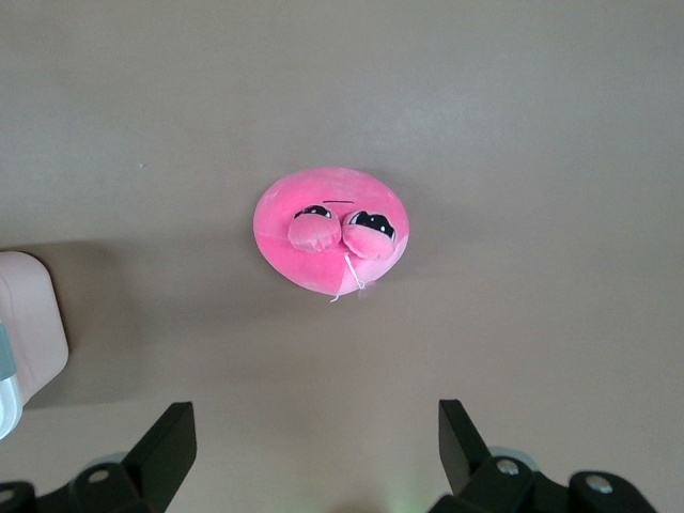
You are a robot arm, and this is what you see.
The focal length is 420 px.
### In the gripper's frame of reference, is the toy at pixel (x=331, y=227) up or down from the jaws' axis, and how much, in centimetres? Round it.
Up by 6 centimetres

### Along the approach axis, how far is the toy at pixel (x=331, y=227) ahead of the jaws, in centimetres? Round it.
23 centimetres

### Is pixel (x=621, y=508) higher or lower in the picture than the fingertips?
Lower

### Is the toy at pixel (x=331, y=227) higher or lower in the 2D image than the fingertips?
Higher

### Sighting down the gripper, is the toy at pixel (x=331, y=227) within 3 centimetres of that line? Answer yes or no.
No

